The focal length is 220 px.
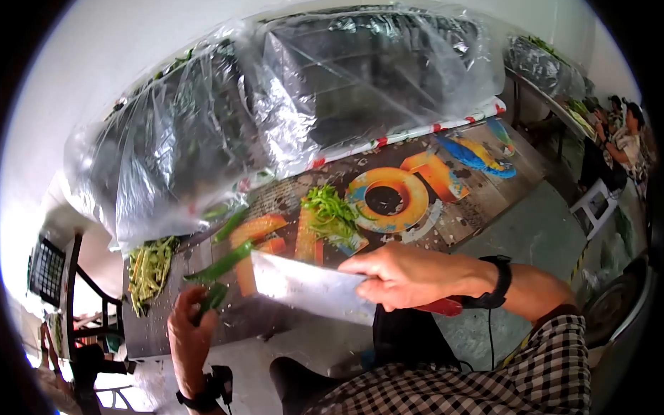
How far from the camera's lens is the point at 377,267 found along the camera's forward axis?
0.672 feet

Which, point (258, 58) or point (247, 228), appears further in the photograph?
point (247, 228)

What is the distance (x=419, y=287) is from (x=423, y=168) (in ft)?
0.967

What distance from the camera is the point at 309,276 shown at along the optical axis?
26.4cm

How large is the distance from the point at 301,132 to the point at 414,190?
0.226m

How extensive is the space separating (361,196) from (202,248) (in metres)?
0.324

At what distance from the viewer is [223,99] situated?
33.2 centimetres

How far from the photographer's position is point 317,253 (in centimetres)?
34.0

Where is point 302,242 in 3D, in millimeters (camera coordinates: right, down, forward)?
(-49, 58, 354)

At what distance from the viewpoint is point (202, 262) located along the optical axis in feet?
1.166

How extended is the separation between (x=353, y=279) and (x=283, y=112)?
0.283m

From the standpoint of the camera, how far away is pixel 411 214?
1.166ft

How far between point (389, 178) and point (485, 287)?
277 millimetres

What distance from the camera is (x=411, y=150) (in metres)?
0.446

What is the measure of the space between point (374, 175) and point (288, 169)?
6.48 inches

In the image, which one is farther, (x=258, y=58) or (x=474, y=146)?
(x=474, y=146)

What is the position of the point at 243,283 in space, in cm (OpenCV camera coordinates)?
(-14.6, 12.3, 32.4)

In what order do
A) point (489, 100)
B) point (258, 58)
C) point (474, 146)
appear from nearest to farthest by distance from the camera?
point (258, 58) < point (474, 146) < point (489, 100)

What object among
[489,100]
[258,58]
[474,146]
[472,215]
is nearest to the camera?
[258,58]

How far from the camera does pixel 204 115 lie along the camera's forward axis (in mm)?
280

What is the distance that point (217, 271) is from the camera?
33.4 centimetres

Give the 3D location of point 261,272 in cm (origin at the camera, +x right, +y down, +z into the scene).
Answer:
(-10.1, 9.1, 29.1)
